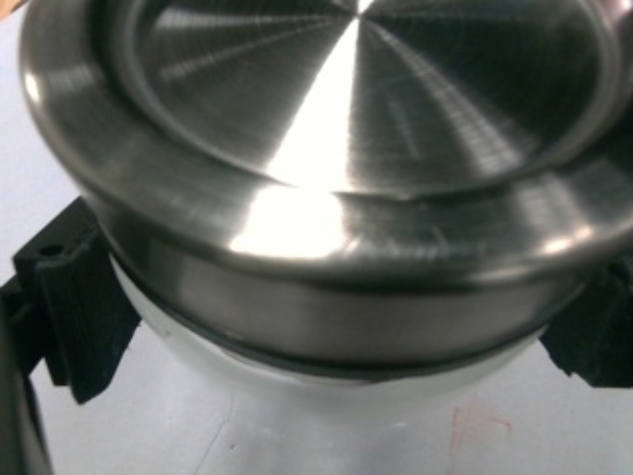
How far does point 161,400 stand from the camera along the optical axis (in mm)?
186

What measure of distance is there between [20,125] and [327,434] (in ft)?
0.852

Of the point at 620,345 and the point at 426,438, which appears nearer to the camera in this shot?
the point at 620,345

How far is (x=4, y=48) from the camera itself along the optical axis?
11.78 inches

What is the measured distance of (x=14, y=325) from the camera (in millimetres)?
69

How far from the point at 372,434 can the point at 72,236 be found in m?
0.151

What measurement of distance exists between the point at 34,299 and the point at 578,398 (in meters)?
0.213

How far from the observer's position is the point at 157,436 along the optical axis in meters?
0.179

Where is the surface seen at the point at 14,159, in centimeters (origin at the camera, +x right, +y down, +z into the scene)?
(-18.2, -4.7, 24.9)

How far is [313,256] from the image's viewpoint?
2.07 inches

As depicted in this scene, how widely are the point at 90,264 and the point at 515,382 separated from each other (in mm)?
187

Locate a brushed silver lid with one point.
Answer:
(353, 129)

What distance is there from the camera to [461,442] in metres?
0.182

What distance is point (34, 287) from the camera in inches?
2.87

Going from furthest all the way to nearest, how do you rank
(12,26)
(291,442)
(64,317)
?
1. (12,26)
2. (291,442)
3. (64,317)

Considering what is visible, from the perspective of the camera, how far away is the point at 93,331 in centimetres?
7.7

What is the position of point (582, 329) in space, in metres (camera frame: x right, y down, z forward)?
(0.050, 0.017, 0.083)

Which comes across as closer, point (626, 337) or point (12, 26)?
point (626, 337)
